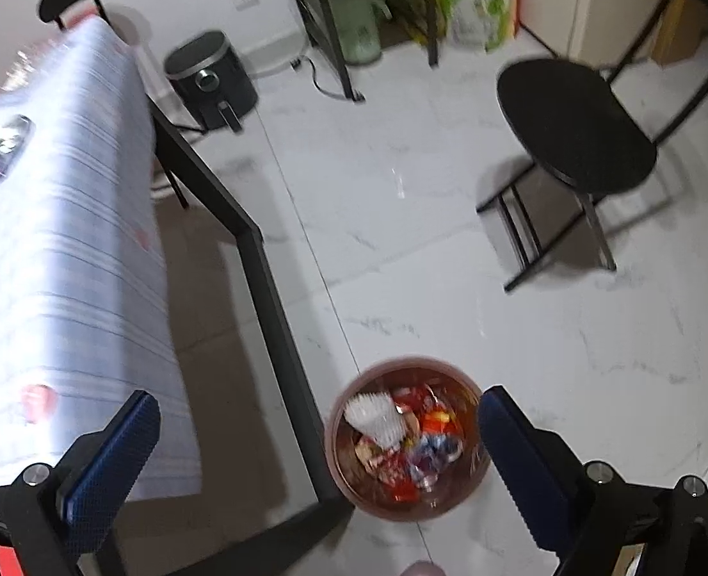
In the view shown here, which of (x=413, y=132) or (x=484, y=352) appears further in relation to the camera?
(x=413, y=132)

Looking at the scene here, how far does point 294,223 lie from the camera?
3.416 ft

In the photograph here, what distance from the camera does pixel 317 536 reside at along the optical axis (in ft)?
1.700

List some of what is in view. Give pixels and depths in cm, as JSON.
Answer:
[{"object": "round trash bin", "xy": [471, 477], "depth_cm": 55.0}]

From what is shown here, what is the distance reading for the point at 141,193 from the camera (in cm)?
35.9

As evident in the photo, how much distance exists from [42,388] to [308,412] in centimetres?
67.3

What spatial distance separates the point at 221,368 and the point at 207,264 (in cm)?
30.5

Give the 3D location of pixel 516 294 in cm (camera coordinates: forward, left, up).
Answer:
(87.2, -38.2, -1.6)

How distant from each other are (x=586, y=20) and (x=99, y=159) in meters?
1.332

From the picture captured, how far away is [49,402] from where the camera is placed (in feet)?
0.524

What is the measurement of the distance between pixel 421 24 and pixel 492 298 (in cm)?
96.6

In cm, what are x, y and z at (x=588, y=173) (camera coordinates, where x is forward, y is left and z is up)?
(48.1, -34.3, 16.1)

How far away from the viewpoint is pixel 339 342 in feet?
2.961

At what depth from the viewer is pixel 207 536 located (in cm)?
76.9

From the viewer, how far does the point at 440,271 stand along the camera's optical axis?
92.3 cm

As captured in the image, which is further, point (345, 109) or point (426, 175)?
point (345, 109)

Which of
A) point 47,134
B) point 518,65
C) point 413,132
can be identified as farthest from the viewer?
point 413,132

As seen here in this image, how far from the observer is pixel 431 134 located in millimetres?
1075
